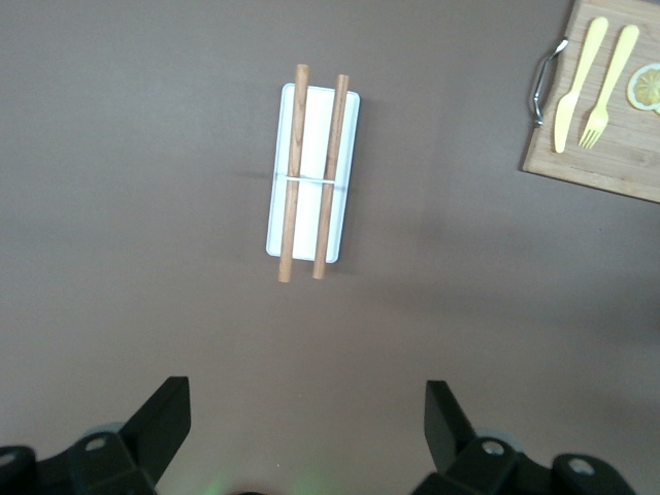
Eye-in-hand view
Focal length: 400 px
Input: Let me know whether the spot at (225, 113) is farther from the camera than 36 centimeters.
A: No
B: Yes
Output: B
Input: Depth estimate for the spot at (141, 461), please.
A: 20 centimeters
B: 12 centimeters
Output: B
Input: Judging from the image, how far is the spot at (250, 211) from the spot at (218, 268)?
A: 10 centimeters
B: 15 centimeters
C: 4 centimeters
D: 6 centimeters
Output: A
Input: What distance separates the spot at (250, 211) from the camera?
A: 28 centimeters
B: 58 centimeters
C: 40 centimeters
Output: B
Input: Please estimate how far the spot at (225, 113) lies from the spot at (348, 309).
A: 34 centimeters
B: 280 centimeters
C: 138 centimeters
D: 68 centimeters
Output: A
